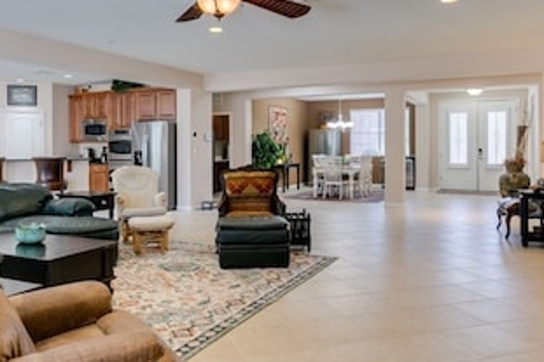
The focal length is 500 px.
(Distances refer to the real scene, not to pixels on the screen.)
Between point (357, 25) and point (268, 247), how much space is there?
2.60 meters

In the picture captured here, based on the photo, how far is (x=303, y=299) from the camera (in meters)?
4.06

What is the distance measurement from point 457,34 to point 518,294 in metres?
3.21

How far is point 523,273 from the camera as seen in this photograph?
4897 mm

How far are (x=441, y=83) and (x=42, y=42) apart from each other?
6.49 m

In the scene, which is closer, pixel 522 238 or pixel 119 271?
pixel 119 271

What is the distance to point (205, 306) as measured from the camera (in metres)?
3.85

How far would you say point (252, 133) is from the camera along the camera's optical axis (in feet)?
37.7

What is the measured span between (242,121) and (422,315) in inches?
299

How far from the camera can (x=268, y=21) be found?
17.0 feet

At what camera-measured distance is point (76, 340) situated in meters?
2.14

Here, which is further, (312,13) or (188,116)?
(188,116)

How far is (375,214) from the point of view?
28.9ft

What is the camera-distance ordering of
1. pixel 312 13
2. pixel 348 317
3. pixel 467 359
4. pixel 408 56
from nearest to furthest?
pixel 467 359 < pixel 348 317 < pixel 312 13 < pixel 408 56

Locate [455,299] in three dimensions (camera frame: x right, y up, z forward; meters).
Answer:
(1.43, -0.92, 4.09)

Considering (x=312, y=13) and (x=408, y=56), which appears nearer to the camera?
(x=312, y=13)

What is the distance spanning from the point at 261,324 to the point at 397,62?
5.57m

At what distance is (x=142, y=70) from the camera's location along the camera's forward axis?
7.61 metres

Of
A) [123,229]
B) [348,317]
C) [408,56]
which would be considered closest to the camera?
[348,317]

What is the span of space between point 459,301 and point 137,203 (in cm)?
392

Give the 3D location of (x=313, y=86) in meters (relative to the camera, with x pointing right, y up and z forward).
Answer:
(0.72, 1.67, 8.68)

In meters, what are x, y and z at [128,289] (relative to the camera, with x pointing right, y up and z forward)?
(-1.23, -0.91, 4.29)

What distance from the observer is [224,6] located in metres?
3.18
